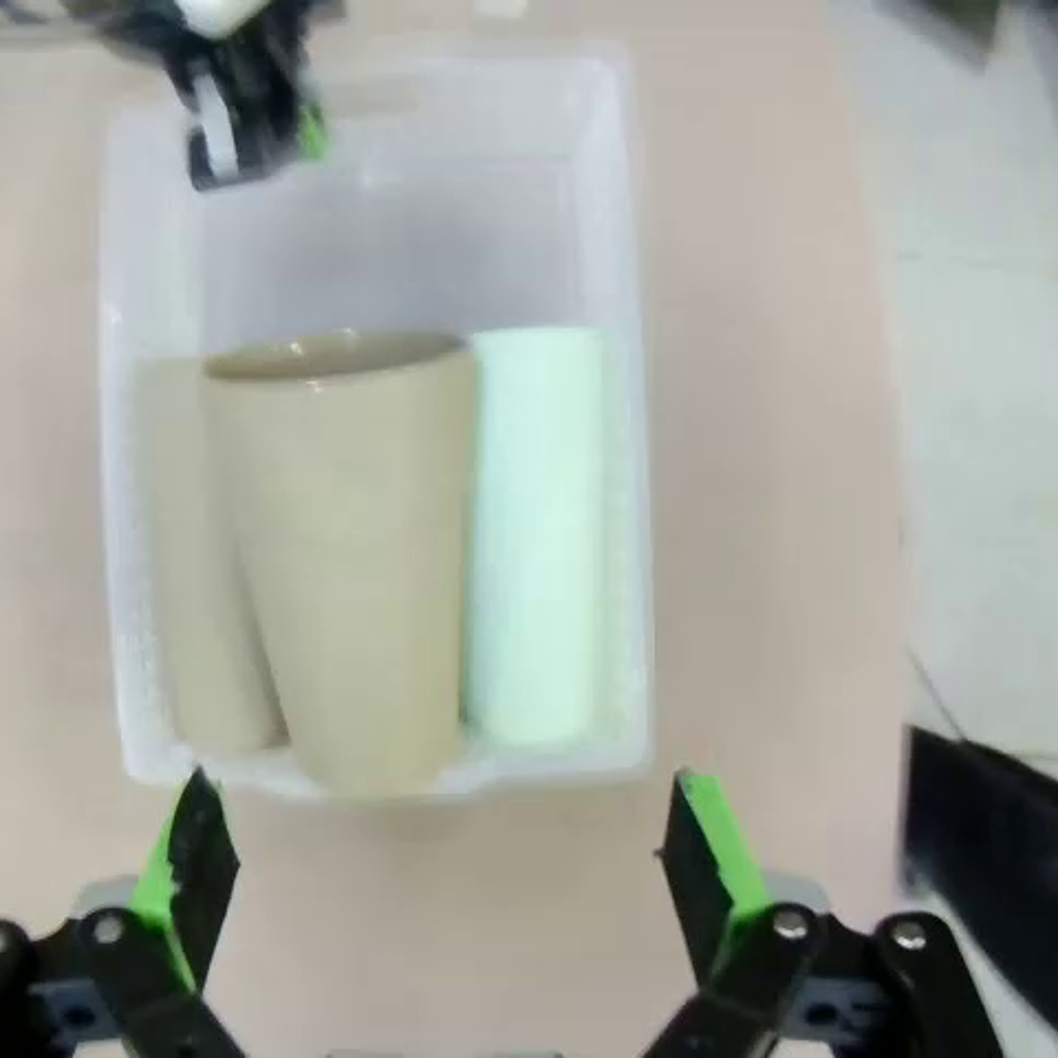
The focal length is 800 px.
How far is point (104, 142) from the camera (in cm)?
39.1
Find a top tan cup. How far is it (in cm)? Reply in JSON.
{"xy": [353, 554], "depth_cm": 24.2}
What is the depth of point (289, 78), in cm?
24.9
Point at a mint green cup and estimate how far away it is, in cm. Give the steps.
Pixel: (532, 563)
Edge pixels: (537, 329), (537, 750)
Size in the image = 750 - 329 = 421 px
Physical size ≈ 15.9 cm
Distance from the camera = focal length · physical size / size in the image = 800 · 15.9 / 421 = 30.2 cm
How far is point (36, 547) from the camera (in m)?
0.39
